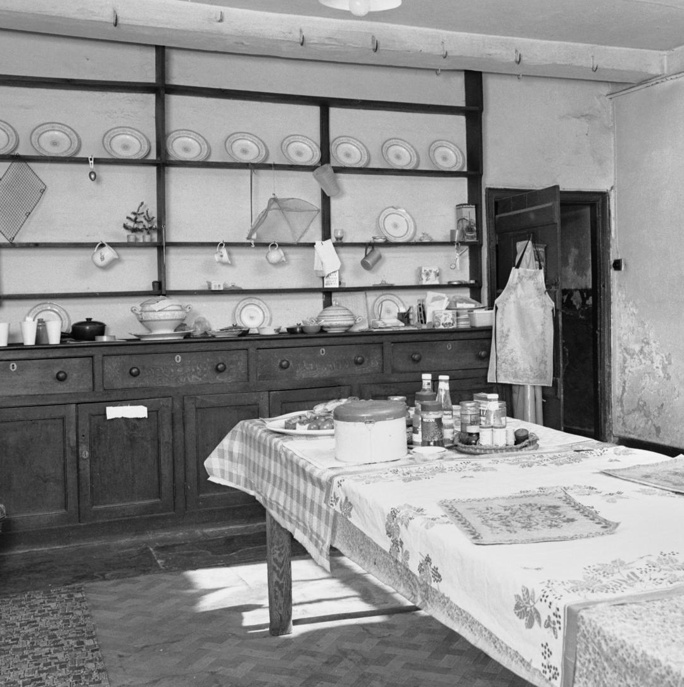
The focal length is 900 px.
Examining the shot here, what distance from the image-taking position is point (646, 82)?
6725 millimetres

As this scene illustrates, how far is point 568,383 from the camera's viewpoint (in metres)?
8.04

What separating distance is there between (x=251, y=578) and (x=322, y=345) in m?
1.72

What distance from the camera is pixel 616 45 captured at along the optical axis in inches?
254

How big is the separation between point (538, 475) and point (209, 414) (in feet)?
11.2

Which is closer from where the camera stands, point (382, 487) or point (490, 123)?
point (382, 487)

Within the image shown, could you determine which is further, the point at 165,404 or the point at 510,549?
the point at 165,404

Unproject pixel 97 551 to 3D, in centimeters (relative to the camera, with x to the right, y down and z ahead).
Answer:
(-133, 113, 516)

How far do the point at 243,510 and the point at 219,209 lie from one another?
206 cm

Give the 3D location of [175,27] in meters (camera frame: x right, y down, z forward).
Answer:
(-1.01, -1.93, 5.50)

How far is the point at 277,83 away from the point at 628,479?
15.7 ft

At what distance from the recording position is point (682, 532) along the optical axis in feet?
5.91

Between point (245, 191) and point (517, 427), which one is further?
point (245, 191)

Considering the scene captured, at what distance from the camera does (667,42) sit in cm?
632

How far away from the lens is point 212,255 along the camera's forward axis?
6.28 m

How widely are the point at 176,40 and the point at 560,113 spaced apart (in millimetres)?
3123

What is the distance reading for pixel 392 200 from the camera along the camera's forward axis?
21.9 feet

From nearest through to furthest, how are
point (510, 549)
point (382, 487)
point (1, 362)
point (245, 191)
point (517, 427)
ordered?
point (510, 549), point (382, 487), point (517, 427), point (1, 362), point (245, 191)

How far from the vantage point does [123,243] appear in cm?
600

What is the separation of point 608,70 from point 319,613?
15.1ft

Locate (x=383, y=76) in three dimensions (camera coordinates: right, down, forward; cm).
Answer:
(31, -201, 664)

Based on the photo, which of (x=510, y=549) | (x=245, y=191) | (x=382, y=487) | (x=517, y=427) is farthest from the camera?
(x=245, y=191)

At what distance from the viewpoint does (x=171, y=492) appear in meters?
5.48
